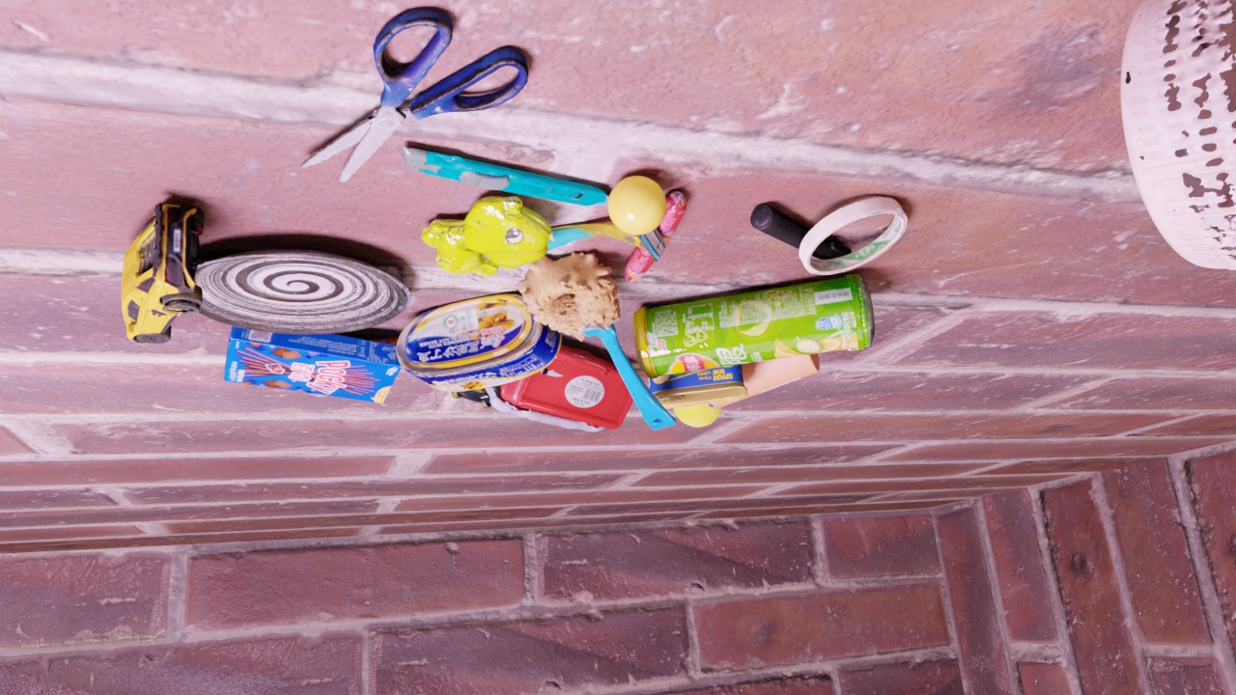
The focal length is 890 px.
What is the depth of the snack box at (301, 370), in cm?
85.9
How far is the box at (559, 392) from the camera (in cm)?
99.9
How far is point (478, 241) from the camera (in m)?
0.635
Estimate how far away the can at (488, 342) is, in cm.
81.9
